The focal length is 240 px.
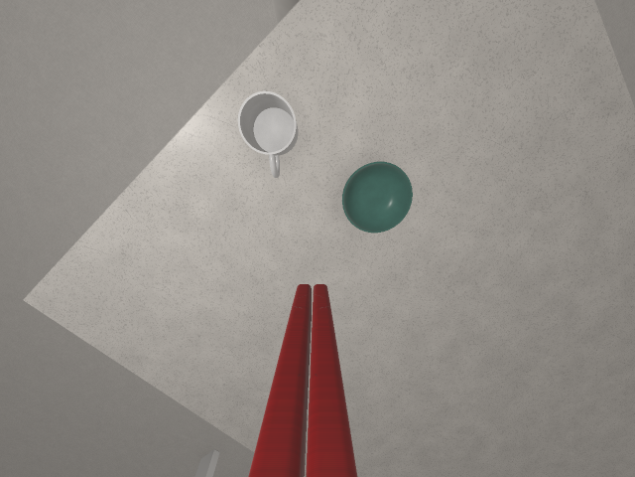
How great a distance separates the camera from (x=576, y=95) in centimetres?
44.4

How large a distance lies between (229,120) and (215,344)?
1.597ft

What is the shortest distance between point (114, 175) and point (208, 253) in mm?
1018

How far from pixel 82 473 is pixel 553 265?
9.819ft

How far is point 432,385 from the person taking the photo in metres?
0.646

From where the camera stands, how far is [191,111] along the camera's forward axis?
1073mm

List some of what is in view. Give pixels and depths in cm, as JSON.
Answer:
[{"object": "mug", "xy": [268, 126], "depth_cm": 43.2}, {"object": "bowl", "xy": [377, 197], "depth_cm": 48.0}]

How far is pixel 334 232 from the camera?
19.76 inches

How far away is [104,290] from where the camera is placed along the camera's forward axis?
0.517m

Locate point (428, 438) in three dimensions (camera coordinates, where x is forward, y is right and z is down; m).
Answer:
(0.710, 0.323, 0.584)

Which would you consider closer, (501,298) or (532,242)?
(532,242)

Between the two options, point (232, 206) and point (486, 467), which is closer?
point (232, 206)

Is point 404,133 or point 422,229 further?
point 422,229

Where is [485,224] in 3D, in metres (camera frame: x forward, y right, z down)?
(0.512, 0.355, -0.030)

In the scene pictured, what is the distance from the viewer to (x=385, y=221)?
475 mm

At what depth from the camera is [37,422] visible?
1.576 meters

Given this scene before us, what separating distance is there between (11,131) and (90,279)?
1.167m

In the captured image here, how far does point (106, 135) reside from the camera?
1.085 m
